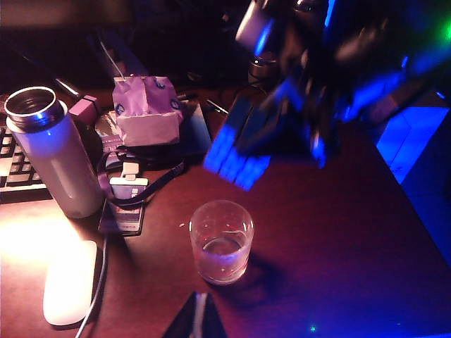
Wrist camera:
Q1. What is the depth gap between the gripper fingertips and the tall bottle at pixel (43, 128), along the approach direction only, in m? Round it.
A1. roughly 0.27 metres

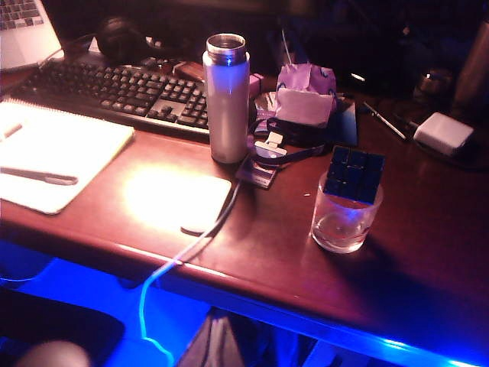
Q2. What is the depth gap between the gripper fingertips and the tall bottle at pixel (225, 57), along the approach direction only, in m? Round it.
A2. roughly 0.43 metres

